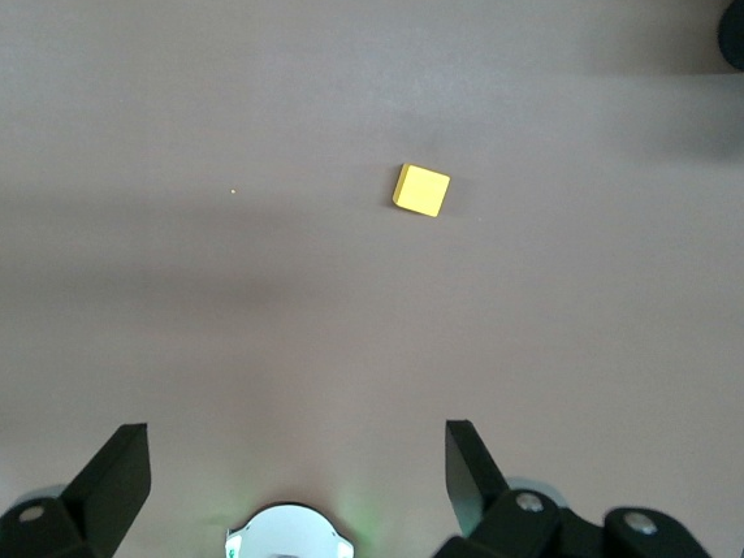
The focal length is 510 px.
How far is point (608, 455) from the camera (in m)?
0.706
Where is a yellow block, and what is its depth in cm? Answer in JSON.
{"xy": [422, 187], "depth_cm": 57.9}
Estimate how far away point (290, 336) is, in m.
0.674
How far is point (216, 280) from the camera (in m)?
0.658
